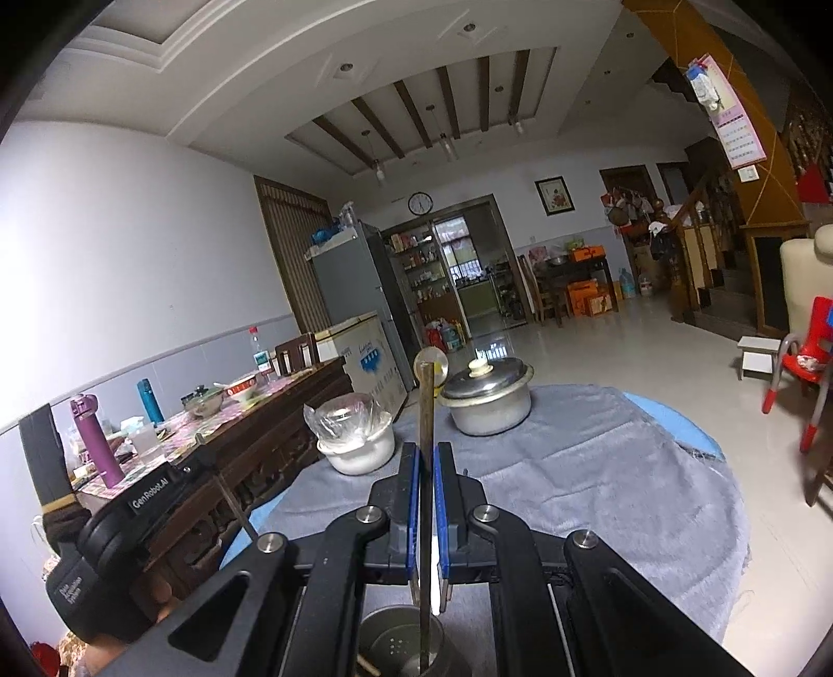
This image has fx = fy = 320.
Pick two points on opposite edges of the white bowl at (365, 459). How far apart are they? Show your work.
Physical size: about 14.9 cm
Edge pixels: (329, 460), (394, 442)
Apparent size = sqrt((394 - 329)^2 + (460 - 442)^2) = 67 px
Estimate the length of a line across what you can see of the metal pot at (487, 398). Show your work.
Physical size: about 15.9 cm
Edge pixels: (486, 360), (486, 435)
Apparent size = 435 - 360 = 75 px
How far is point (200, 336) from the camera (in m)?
1.596
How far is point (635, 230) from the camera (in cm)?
378.7
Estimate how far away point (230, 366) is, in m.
1.802
